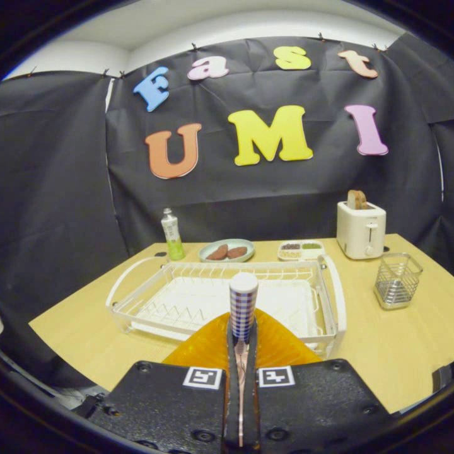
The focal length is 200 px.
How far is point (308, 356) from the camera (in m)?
0.079
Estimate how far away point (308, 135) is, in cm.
76.7
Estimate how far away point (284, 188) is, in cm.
84.9
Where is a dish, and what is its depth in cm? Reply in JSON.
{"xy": [234, 243], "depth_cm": 82.8}
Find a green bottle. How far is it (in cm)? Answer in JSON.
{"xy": [168, 221], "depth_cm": 69.1}
